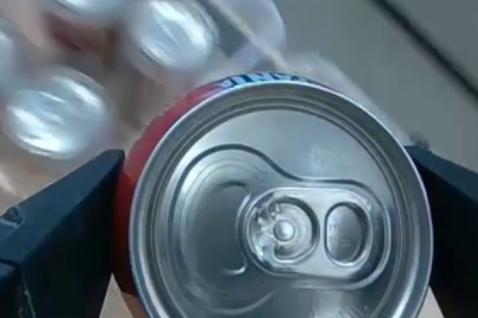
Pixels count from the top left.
Input: Looking at this frame, how far are the fingertips from the red can at pixel x=271, y=218 (inches)? No need to be exact.
Output: 1 inch
